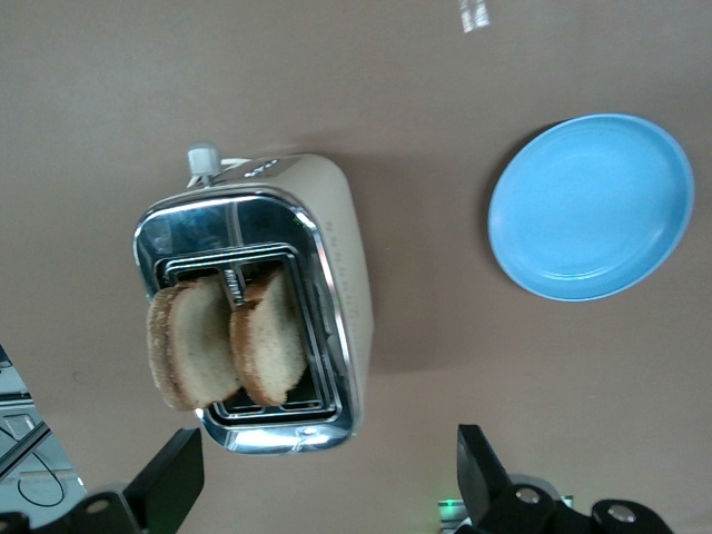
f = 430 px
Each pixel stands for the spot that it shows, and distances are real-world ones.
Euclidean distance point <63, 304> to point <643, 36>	731 millimetres
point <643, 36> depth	397 millimetres
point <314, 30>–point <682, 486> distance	757 millimetres
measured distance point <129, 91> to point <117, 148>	65 millimetres
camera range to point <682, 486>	603 millimetres
